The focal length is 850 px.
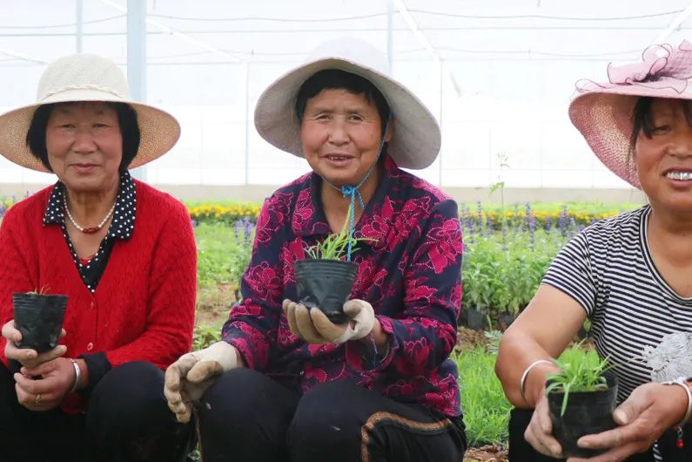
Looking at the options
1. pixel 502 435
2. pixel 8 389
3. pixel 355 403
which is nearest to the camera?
pixel 355 403

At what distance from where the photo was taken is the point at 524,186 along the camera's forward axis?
18.5 metres

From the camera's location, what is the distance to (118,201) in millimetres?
2339

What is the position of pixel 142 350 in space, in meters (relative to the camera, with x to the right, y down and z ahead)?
(-0.52, 0.30, 2.22)

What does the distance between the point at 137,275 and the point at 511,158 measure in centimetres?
1746

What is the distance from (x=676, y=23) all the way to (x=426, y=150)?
42.3ft

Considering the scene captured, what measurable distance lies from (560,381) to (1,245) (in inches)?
61.8

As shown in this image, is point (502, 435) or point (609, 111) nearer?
point (609, 111)

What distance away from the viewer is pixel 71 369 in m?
2.09

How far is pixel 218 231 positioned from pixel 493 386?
6659mm

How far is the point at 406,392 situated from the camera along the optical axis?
195 centimetres

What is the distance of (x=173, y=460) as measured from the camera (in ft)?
7.16

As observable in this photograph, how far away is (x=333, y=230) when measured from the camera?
2077 mm

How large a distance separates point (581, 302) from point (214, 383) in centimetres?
83

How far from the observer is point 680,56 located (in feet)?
5.70

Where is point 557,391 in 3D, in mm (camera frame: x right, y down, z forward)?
(371, 282, 1490)

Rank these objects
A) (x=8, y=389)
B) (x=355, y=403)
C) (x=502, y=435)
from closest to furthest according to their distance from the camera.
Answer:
(x=355, y=403)
(x=8, y=389)
(x=502, y=435)

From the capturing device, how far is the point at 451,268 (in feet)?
6.43

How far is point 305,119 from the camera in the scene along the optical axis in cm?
203

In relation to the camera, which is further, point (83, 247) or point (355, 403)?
point (83, 247)

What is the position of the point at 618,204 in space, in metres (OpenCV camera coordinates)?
(4.43, -0.43, 13.67)

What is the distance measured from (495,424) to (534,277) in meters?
1.89
